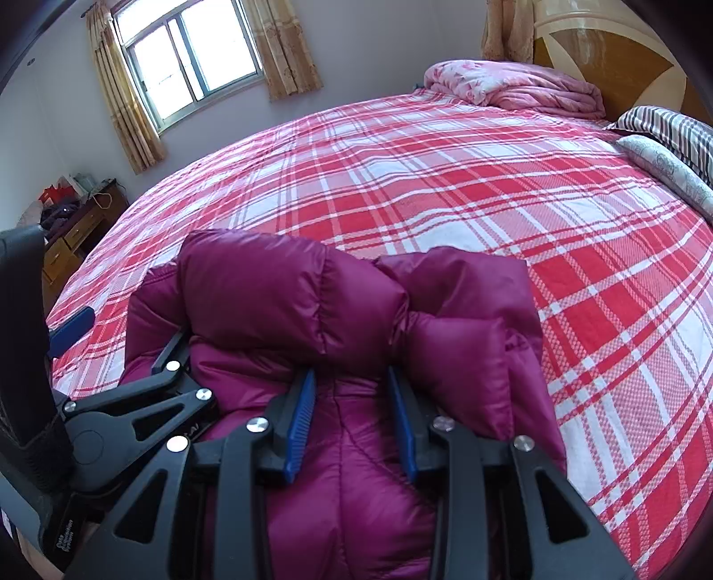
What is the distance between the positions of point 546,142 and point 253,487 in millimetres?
530

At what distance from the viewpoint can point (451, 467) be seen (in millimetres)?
56

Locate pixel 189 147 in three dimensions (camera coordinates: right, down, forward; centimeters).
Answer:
(-119.6, -117.8, 154.3)

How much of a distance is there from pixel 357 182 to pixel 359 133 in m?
0.268

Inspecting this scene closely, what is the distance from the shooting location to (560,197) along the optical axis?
200mm

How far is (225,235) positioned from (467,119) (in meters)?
0.568

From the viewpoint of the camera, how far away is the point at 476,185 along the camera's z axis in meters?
0.241

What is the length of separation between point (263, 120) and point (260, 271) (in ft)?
6.491

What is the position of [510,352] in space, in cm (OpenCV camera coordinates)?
(6.3, 1.9, 9.1)

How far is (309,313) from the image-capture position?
0.107m

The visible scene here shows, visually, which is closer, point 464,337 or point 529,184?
point 464,337

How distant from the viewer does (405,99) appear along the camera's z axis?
764mm

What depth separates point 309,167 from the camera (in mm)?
383

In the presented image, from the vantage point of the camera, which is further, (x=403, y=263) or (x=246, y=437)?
(x=403, y=263)

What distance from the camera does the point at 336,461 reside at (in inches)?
3.73

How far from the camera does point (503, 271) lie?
112mm

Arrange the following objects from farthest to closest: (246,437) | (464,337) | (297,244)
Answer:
(297,244) → (464,337) → (246,437)
